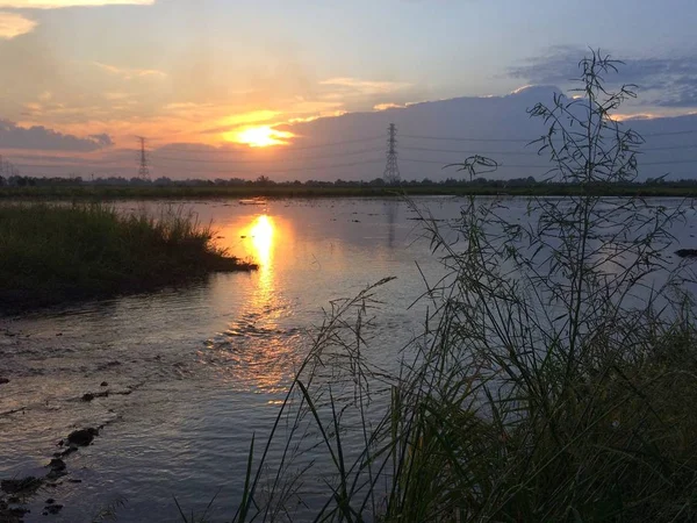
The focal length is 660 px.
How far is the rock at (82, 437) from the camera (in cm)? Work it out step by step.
Endpoints: (66, 438), (98, 434)
Physical span ≈ 30.9 cm
Apparent span = √((98 − 66)² + (438 − 434)²) = 32 px
Depth = focal length × physical span ÷ apparent span = 660 × 30.9 ÷ 32 = 637.3 cm
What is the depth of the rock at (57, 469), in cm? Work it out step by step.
Endpoints: (55, 457), (55, 478)
Physical span ≈ 18.0 cm
Apparent span = 478 − 457 = 21 px
Depth = focal length × physical span ÷ apparent span = 660 × 18.0 ÷ 21 = 565.7 cm
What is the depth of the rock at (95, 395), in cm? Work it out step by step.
Endpoints: (80, 397), (109, 394)
Physical span ≈ 32.6 cm
Apparent span = √((109 − 80)² + (397 − 394)²) = 29 px
Depth = focal length × physical span ÷ apparent span = 660 × 32.6 ÷ 29 = 741.9 cm
